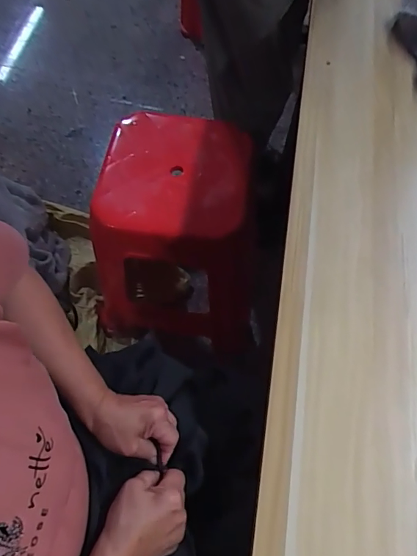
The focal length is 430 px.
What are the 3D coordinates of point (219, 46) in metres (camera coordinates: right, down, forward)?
(0.023, -0.499, 0.917)

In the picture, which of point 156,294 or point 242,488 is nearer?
point 242,488

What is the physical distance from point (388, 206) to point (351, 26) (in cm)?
37.0

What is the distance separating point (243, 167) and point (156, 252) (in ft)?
0.760

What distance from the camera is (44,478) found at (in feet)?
1.006

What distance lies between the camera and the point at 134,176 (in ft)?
2.743

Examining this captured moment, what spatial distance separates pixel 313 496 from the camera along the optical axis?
43.3cm

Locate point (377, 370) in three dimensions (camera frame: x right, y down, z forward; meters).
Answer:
(0.191, 0.104, 0.481)

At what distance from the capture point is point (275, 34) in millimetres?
814

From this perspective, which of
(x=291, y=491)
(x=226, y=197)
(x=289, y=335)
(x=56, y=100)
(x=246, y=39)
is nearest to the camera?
(x=291, y=491)

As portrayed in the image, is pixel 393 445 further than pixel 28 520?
Yes

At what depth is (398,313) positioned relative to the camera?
0.509 m

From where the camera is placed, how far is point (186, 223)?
0.784 metres

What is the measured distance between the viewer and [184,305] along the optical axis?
3.974ft

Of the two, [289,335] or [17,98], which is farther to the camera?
[17,98]

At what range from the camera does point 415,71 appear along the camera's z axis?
0.664 m

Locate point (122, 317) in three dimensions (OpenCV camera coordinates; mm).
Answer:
(-229, 106, 1132)

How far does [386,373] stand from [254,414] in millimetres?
169

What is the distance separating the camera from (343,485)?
437 mm

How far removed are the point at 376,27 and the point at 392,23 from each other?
0.026 meters

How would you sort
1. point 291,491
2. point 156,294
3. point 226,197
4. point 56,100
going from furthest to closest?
point 56,100 > point 156,294 > point 226,197 > point 291,491

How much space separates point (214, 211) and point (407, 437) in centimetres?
48.7

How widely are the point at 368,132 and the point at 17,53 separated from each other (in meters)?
1.462
